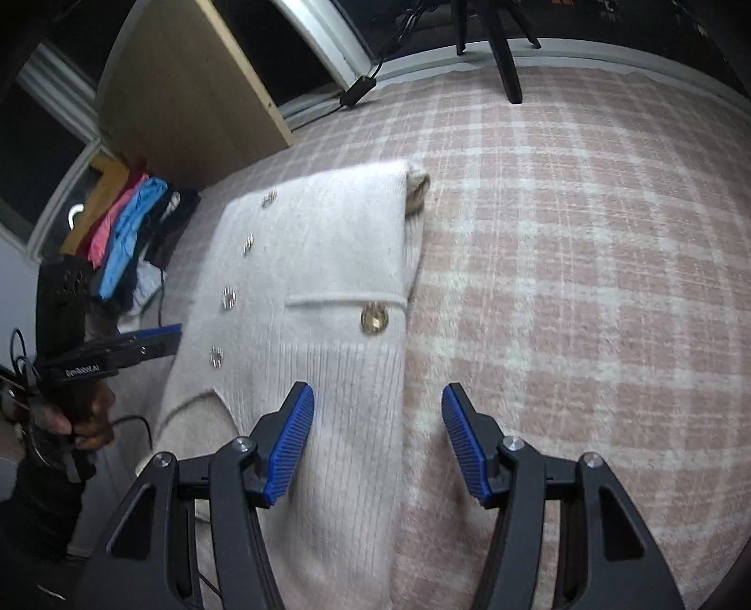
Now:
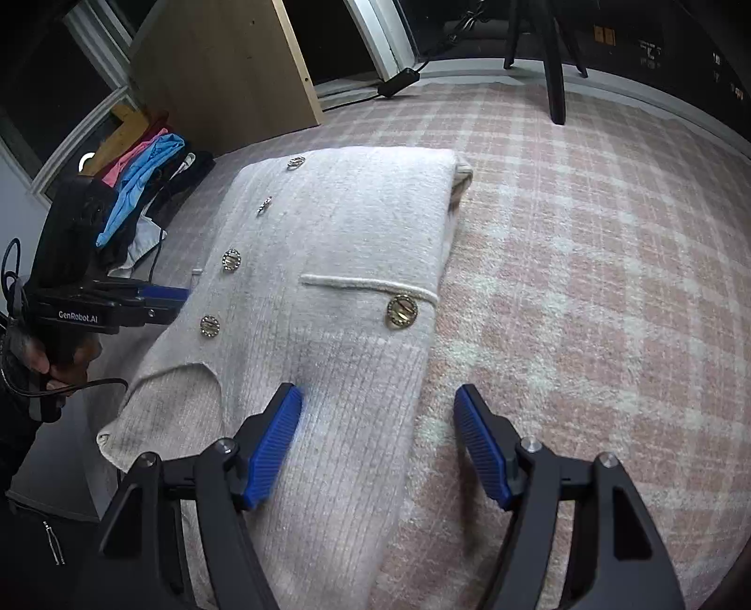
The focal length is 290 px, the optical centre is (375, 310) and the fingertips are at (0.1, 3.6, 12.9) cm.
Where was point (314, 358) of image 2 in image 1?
[307, 369]
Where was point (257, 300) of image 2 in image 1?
[253, 327]
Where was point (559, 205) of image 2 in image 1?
[522, 189]
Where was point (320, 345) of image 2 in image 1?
[311, 357]
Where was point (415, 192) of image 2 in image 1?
[371, 208]
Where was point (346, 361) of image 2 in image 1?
[335, 368]
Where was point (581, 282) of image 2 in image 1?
[550, 262]
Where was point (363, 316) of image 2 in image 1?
[341, 326]
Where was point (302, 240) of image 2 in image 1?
[283, 269]
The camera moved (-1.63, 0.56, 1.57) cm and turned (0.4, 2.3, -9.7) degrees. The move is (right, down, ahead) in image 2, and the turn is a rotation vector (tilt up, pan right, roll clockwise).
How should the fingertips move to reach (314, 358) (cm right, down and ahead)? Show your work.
Match in image 1: (307, 369)
Lens distortion: small
Without the rotation = (307, 369) rotated by (-0.4, -2.3, 9.7) degrees = (285, 358)
Parallax in x = 285 - 314 = -29 px
Pixels from centre = 285 - 375 = -90 px
Depth = (focal length * move right - pixels from centre * move ahead) / parallax = (290 * (-1.63) - (-90) * 1.57) / (-29) = (-472.7 - (-141.3)) / (-29) = -331.4 / (-29) = 11.4 cm
Right of the camera = (x - centre x) * depth / focal length = (314 - 375) * 11.4 / 290 = -2.4 cm
Down from the camera = (y - centre y) * depth / focal length = (358 - 310) * 11.4 / 290 = 1.9 cm
Offset = (right, down, depth) - fingertips = (-2.4, 1.9, 11.4) - (0.1, 3.6, 12.9) = (-2.5, -1.7, -1.5) cm
Between the fingers? no
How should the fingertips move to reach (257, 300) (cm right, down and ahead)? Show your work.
Match in image 1: (253, 327)
Lens distortion: too large to triangulate
Depth: about 14.1 cm
Right of the camera: about -6.1 cm
Down from the camera: about -0.5 cm
Offset = (right, down, depth) - fingertips = (-6.1, -0.5, 14.1) - (0.1, 3.6, 12.9) = (-6.2, -4.1, 1.2) cm
Between the fingers? no
